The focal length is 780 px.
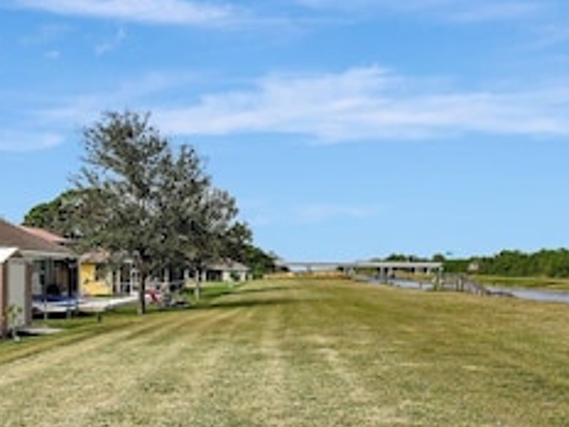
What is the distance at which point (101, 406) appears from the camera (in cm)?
908

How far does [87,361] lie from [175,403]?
4.89 meters

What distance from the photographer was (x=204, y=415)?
8517mm

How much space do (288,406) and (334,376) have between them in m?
2.67

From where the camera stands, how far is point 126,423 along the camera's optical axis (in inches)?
318

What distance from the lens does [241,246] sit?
4684 cm

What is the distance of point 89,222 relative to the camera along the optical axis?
32652 mm

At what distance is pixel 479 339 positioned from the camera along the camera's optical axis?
18415 mm

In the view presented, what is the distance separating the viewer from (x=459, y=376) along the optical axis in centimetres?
1174

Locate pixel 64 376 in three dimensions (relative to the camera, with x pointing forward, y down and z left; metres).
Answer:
(11.71, 2.53, 3.39)

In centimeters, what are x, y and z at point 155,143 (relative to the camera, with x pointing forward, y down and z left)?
(3332, -287, 551)

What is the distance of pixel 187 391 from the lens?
1027 centimetres

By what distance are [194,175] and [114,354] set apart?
20.1 metres

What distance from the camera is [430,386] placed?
10687mm

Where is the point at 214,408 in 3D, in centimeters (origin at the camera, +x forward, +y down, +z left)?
(899, 232, 83)
